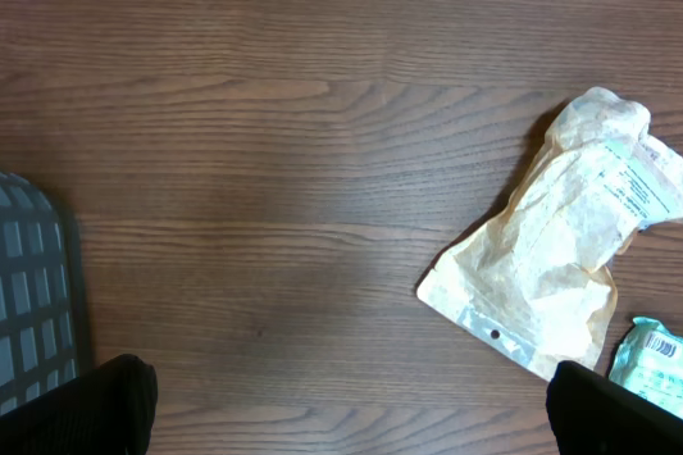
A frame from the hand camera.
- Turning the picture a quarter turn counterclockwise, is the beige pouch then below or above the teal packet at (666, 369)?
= below
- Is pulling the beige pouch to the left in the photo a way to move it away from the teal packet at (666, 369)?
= yes
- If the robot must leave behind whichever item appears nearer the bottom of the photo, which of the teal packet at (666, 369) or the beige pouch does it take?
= the beige pouch
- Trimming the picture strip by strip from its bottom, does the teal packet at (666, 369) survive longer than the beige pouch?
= no
